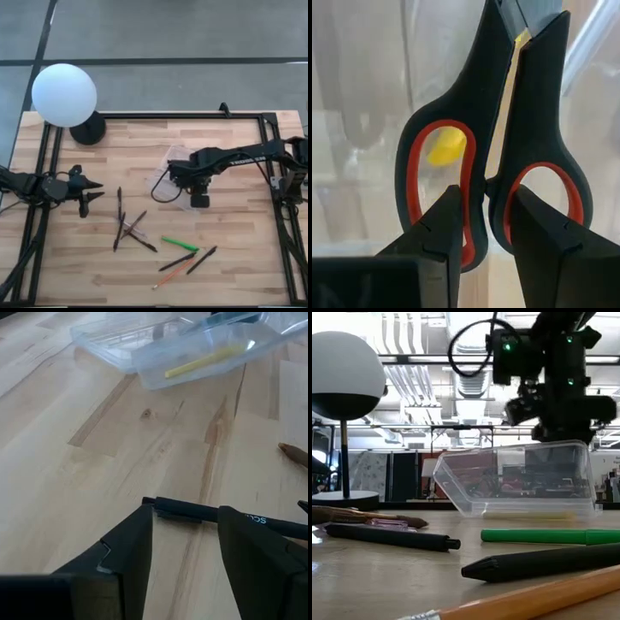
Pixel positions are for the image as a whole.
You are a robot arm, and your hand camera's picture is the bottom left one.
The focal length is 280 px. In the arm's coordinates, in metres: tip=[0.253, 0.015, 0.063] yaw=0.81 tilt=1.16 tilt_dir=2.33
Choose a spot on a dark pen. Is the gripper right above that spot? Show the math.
Dark pen: at (304, 531)
Spot straight below the gripper: (165, 592)
Offset right in the picture ≈ 0.092 m
Offset up in the picture ≈ 0.038 m
Picture right, in the arm's axes = (cos(yaw), sin(yaw)) = (cos(0.81), sin(0.81)) = (0.689, 0.724)
Picture up, in the arm's axes = (-sin(yaw), cos(yaw)) = (-0.724, 0.689)
Move = offset right · picture right + offset up · picture up = 0.092 · (0.689, 0.724) + 0.038 · (-0.724, 0.689) = (0.036, 0.093) m
New position = tip + move = (0.253, 0.015) + (0.036, 0.093) = (0.289, 0.108) m
Length of the move = √(0.036² + 0.093²) = 0.100 m
Lined up (within 0.02 m)? 0.100 ≥ 0.02, so no
